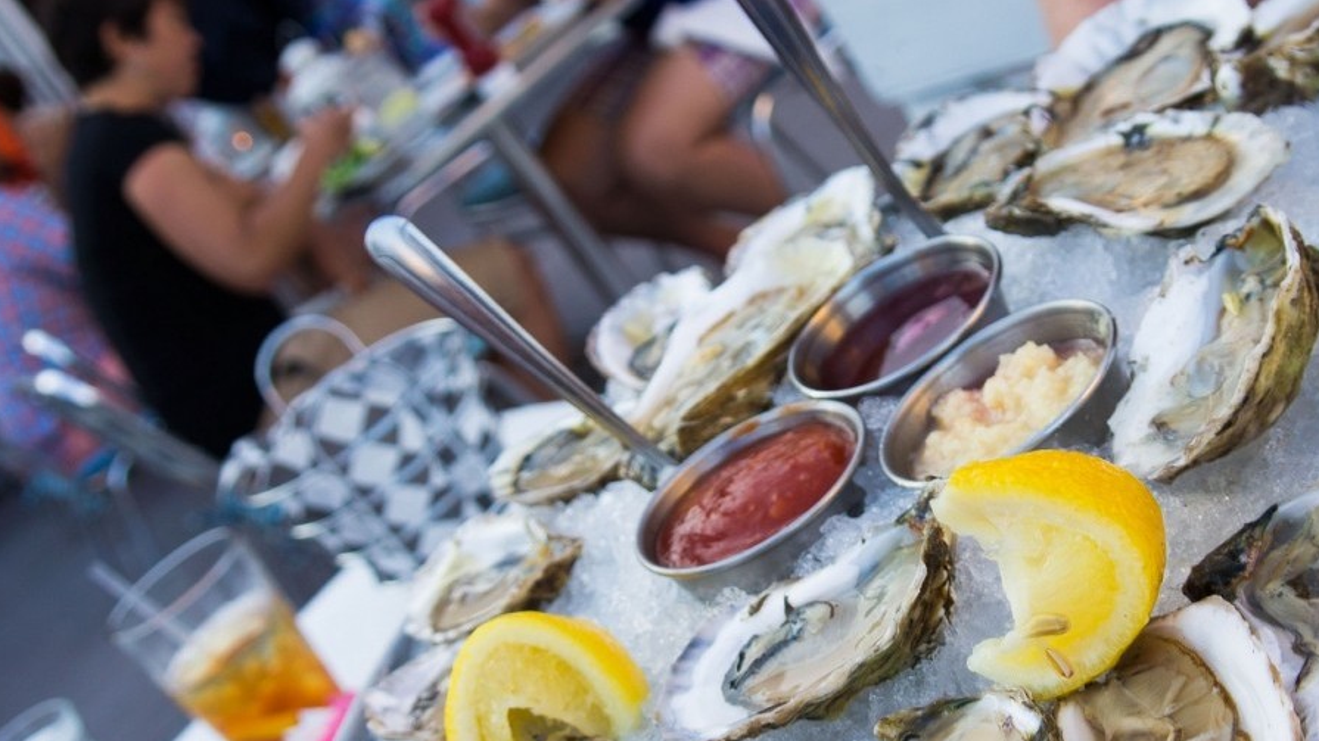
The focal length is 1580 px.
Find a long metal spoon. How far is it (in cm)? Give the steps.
Pixel: (497, 329)
Edges: (370, 223), (672, 469)
Span in pixels = √((672 - 370)² + (469 - 223)²) = 390 px
Actual span ≈ 11.0 cm
Distance from the camera = focal length × actual span / span in pixels = 1580 × 11.0 / 390 = 44.6 cm
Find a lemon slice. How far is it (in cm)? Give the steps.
Pixel: (1058, 563)
Edges: (1038, 452), (1082, 685)
Span in pixels = √((1082 - 1038)² + (685 - 452)²) = 237 px
Actual span ≈ 5.0 cm
Distance from the camera = focal length × actual span / span in pixels = 1580 × 5.0 / 237 = 33.3 cm
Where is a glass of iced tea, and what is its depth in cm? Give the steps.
Pixel: (224, 643)
Edges: (158, 564), (292, 725)
Span in pixels = √((292 - 158)² + (725 - 564)²) = 209 px
Actual span ≈ 8.9 cm
Distance from the camera = focal length × actual span / span in pixels = 1580 × 8.9 / 209 = 67.3 cm
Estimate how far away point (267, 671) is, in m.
0.67
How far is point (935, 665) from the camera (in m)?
0.38
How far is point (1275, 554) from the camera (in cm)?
35.3
